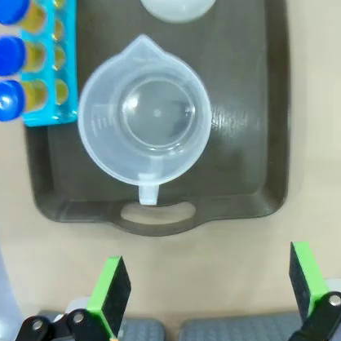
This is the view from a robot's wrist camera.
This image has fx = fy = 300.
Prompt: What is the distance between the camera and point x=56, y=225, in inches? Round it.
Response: It's 14 inches away.

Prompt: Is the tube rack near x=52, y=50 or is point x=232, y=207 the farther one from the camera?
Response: That's point x=232, y=207.

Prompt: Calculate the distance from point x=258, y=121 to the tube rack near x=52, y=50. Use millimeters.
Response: My estimate is 226 millimeters.

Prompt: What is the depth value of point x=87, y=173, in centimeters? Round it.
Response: Approximately 34 centimeters.

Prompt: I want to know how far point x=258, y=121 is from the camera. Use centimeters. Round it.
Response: Somewhere near 31 centimeters.

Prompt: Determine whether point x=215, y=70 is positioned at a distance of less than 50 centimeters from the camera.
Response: Yes.

